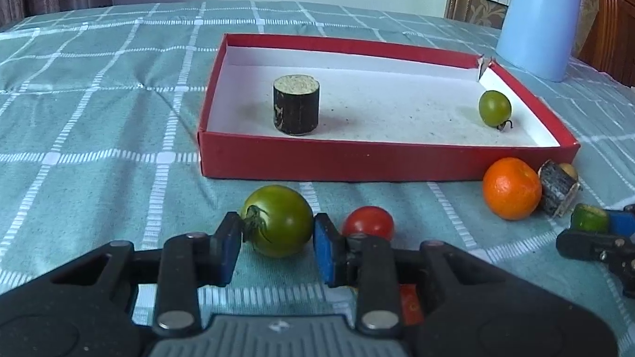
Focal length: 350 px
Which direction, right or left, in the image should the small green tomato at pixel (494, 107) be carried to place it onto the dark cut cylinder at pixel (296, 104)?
left
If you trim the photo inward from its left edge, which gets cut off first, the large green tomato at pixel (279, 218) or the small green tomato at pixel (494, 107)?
the large green tomato
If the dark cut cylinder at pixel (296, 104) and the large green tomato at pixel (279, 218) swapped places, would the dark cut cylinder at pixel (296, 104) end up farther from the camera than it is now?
no
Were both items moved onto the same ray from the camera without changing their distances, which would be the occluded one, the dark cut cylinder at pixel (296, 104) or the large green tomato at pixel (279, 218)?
the dark cut cylinder
